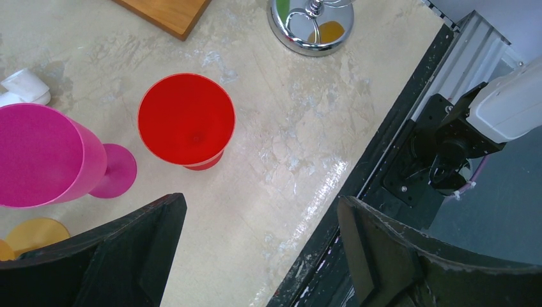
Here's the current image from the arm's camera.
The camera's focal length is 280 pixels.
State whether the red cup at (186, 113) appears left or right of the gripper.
left
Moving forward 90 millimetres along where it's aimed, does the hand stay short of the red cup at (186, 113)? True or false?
true
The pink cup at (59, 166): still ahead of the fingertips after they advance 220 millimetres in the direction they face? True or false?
false
